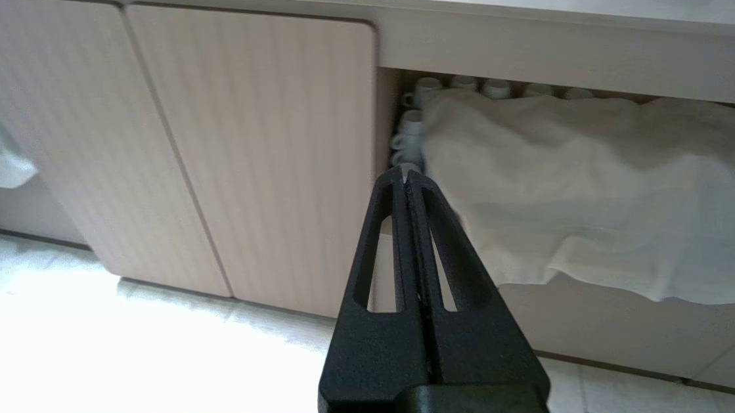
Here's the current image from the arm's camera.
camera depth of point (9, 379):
112 centimetres
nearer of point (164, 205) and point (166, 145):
Point (166, 145)
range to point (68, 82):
79 centimetres
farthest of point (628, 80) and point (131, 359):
Point (131, 359)
